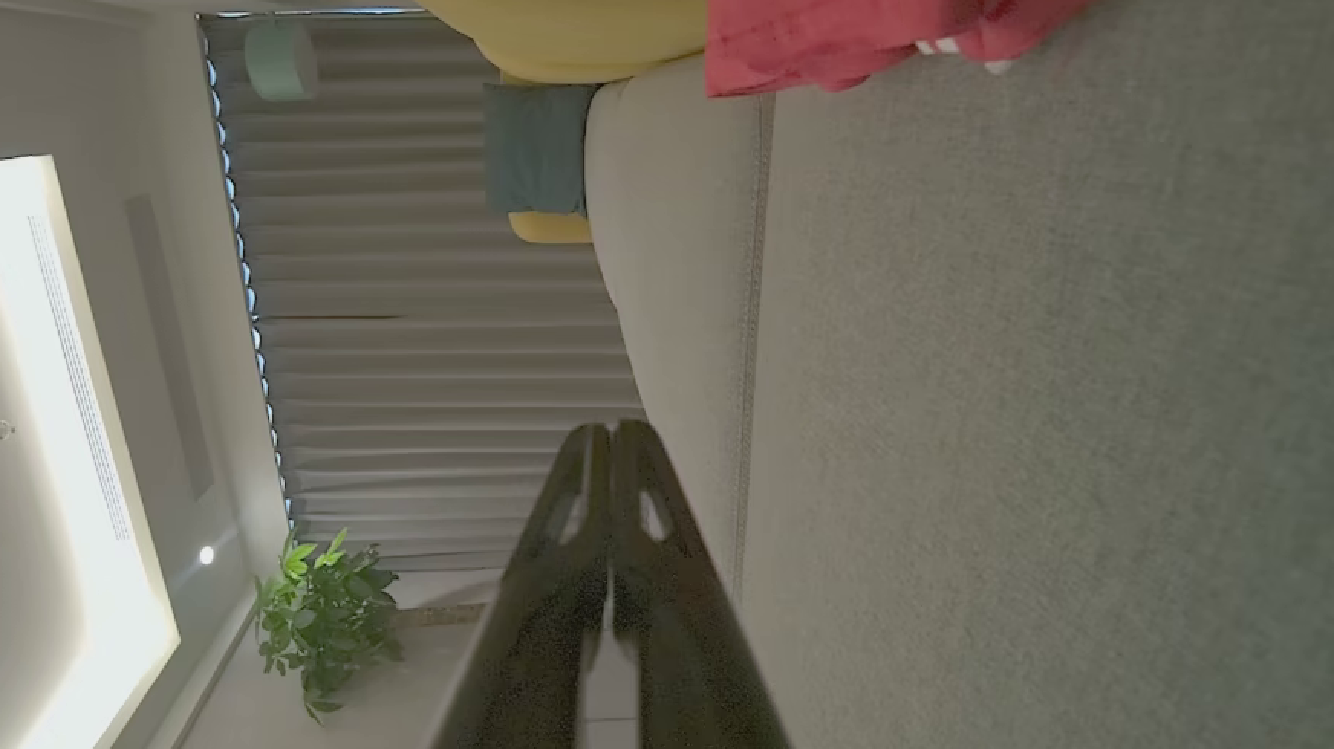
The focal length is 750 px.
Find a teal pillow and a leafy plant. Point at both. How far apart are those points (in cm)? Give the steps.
Teal pillow: at (533, 116), depth ≈ 268.2 cm
Leafy plant: at (329, 606), depth ≈ 345.8 cm
Offset in the image plane ≈ 221.6 cm
Depth offset = 345.8 - 268.2 = 77.6 cm
Total distance = sqrt(offset in the image plane^2 + depth offset^2) = sqrt(221.6^2 + 77.6^2) = 234.8 cm
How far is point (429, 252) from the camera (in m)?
3.782
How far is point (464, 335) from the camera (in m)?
3.947
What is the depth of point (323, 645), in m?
3.401
